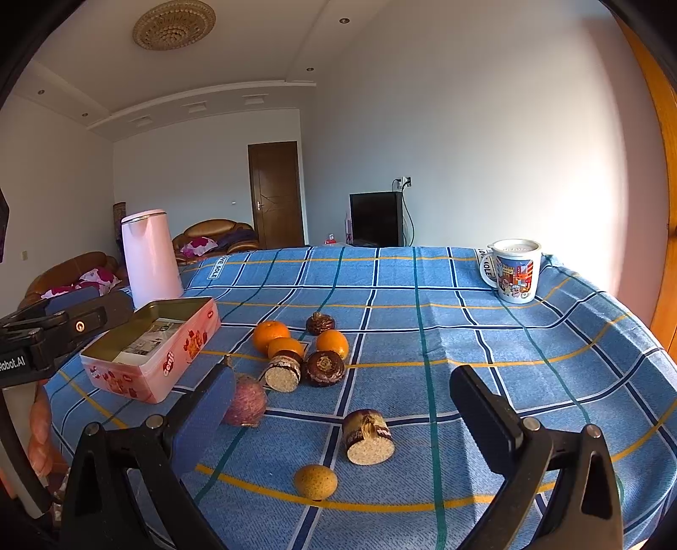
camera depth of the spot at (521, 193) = 936 mm
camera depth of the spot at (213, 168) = 3626 mm
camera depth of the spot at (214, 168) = 3635 mm
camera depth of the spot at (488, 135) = 994 mm
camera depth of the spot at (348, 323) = 370 mm
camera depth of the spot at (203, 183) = 3632 mm
